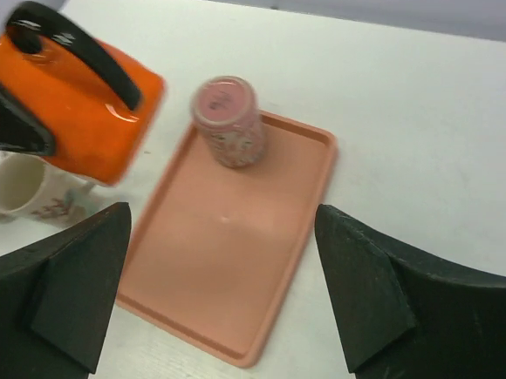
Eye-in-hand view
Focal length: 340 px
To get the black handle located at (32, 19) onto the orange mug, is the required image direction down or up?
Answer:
Down
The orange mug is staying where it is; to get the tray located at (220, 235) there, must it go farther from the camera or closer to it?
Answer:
Closer
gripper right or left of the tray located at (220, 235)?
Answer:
Right
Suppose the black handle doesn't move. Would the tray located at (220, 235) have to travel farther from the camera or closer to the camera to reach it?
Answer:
Closer
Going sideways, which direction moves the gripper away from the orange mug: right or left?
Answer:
Right
